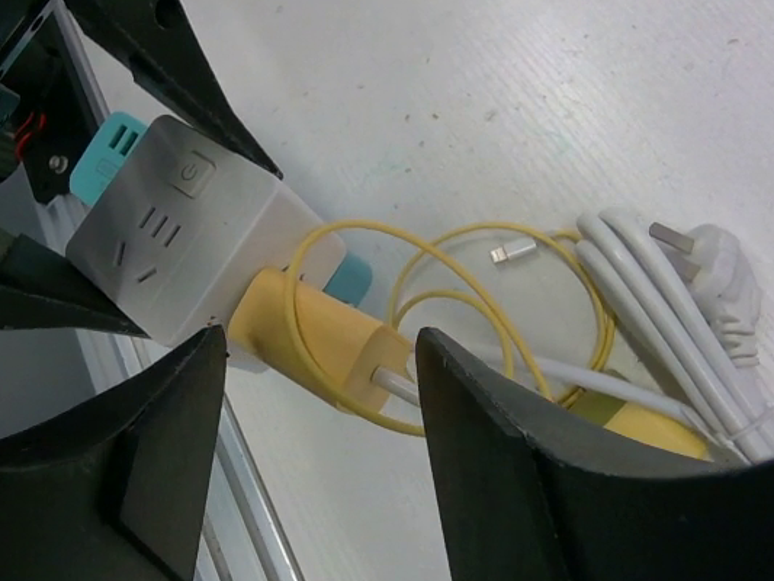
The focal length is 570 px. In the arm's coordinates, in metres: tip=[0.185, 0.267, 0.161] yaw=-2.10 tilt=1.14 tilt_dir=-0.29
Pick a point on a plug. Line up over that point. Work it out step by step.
Plug: at (706, 256)
Going straight down, the gripper lands at: (330, 342)
Offset right in the image ≈ 0.107 m
Offset up in the image ≈ 0.043 m
Image right, in the arm's axes = (cos(yaw), sin(yaw)) = (cos(-2.10), sin(-2.10)) = (-0.505, -0.863)
Image up, in the arm's axes = (-sin(yaw), cos(yaw)) = (0.863, -0.505)
Move = offset right × image right + offset up × image up = 0.107 × (-0.505, -0.863) + 0.043 × (0.863, -0.505) = (-0.017, -0.114) m
New position = tip + move = (0.185, 0.267) + (-0.017, -0.114) = (0.168, 0.153) m
Length of the move = √((-0.017)² + (-0.114)²) = 0.115 m
Already lined up (within 0.02 m)? 0.115 ≥ 0.02, so no
